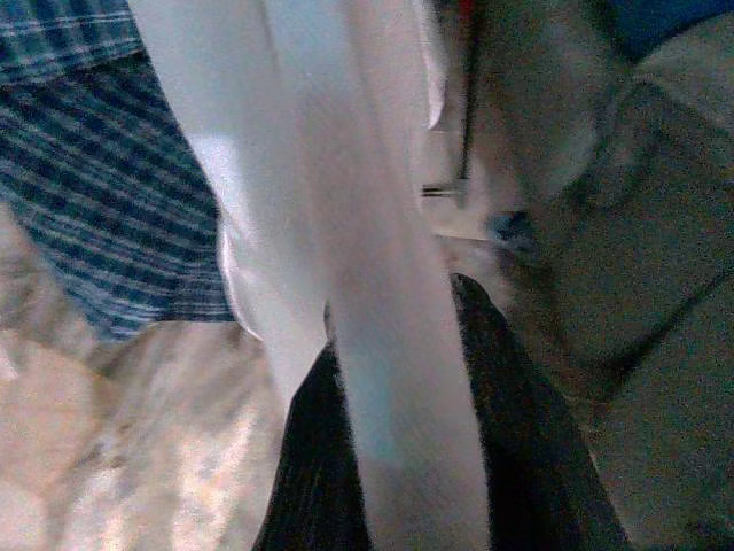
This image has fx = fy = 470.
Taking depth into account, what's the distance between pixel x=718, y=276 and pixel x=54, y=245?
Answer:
about 485 millimeters
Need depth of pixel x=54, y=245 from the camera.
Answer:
about 260 millimeters
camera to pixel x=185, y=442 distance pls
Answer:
about 758 millimeters
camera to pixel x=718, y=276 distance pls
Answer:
about 385 millimeters
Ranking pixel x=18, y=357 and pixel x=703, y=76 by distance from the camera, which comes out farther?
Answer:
pixel x=18, y=357
